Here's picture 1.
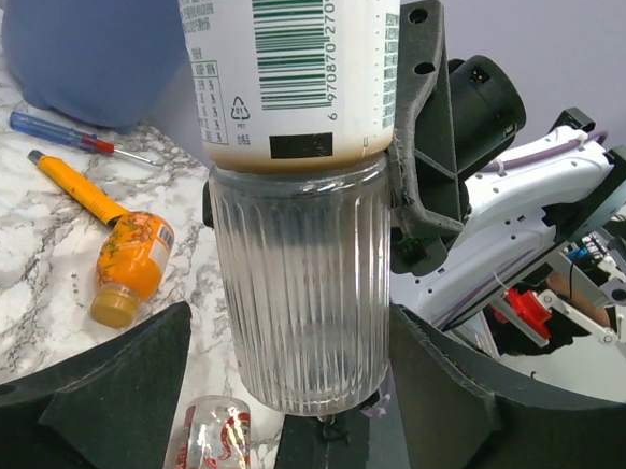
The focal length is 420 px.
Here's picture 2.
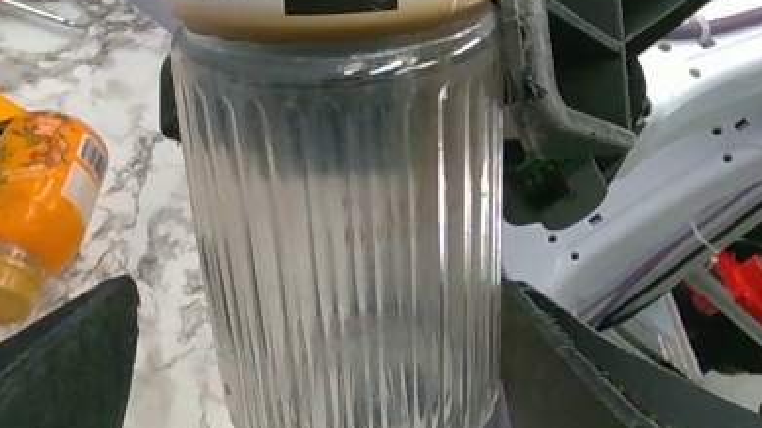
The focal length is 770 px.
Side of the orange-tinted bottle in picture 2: left.
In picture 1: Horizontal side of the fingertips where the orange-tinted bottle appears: left
